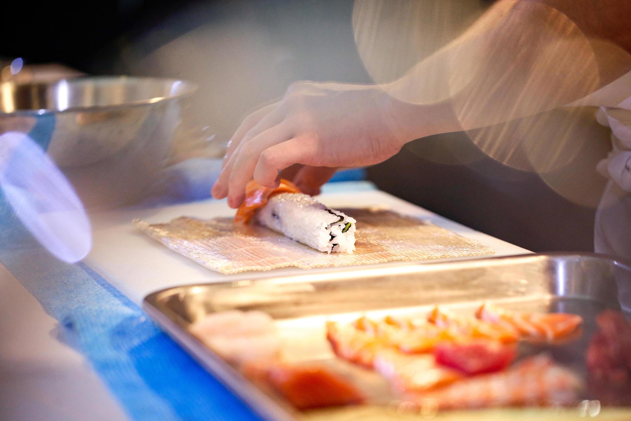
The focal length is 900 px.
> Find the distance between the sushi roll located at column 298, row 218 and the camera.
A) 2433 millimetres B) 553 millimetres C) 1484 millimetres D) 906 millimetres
D
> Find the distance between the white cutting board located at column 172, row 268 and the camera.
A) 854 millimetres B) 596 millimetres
A
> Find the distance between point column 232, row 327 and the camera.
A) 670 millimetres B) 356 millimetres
A
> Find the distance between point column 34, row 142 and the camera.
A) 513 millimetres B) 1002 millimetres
B
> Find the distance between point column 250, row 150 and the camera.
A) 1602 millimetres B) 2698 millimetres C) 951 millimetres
C
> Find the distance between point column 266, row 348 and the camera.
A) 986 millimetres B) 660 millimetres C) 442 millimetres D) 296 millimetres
B
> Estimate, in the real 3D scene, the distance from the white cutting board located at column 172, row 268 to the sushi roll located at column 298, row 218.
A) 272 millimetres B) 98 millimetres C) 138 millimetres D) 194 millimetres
C
